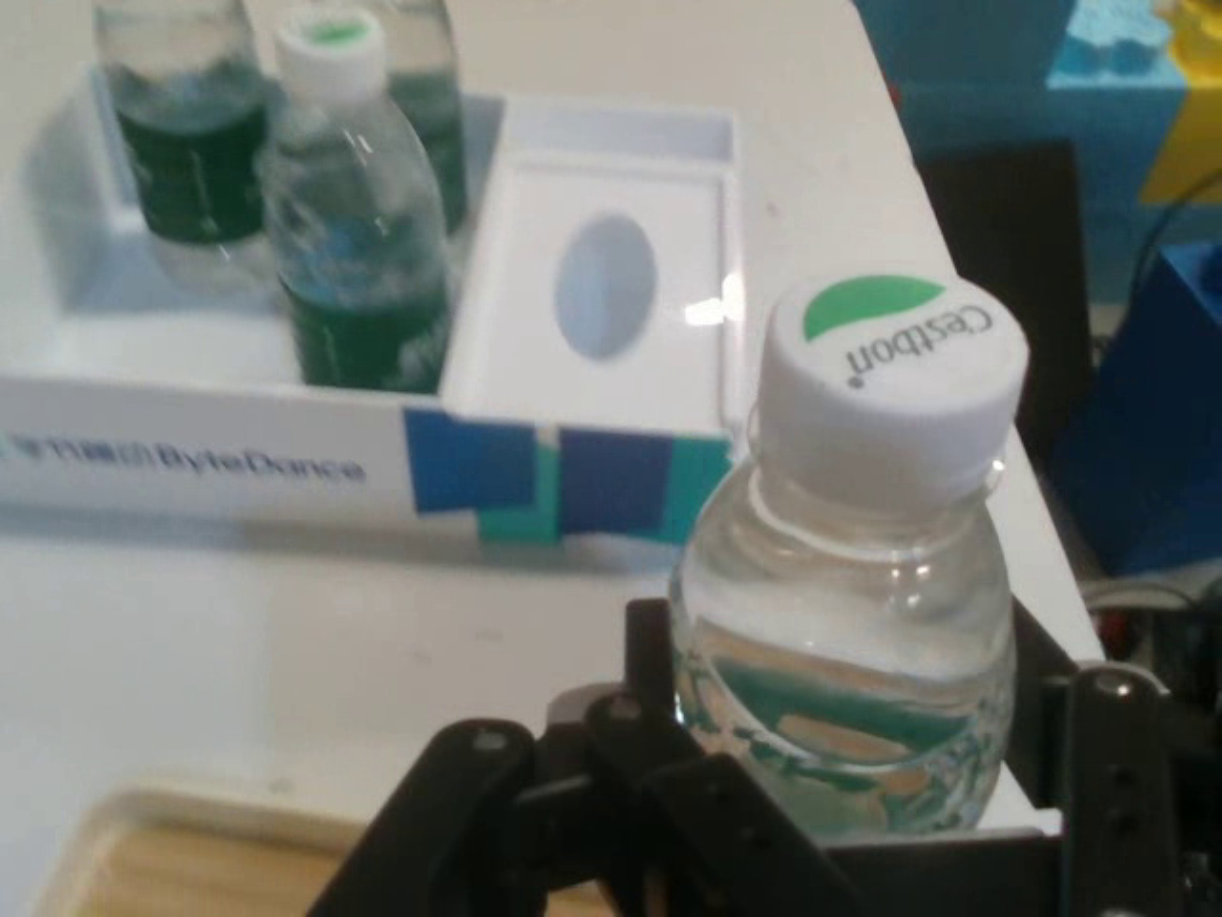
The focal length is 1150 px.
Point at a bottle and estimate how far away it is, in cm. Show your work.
Position in the image: (350, 186)
Endpoints: (265, 206), (438, 195)
Span in the image = sqrt((438 - 265)^2 + (206 - 195)^2) = 173 px
True span: about 5.8 cm
Distance from the camera = focal length * true span / span in the image = 1150 * 5.8 / 173 = 38.6 cm
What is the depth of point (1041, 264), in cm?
126.7
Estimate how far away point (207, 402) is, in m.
0.409
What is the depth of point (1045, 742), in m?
0.163
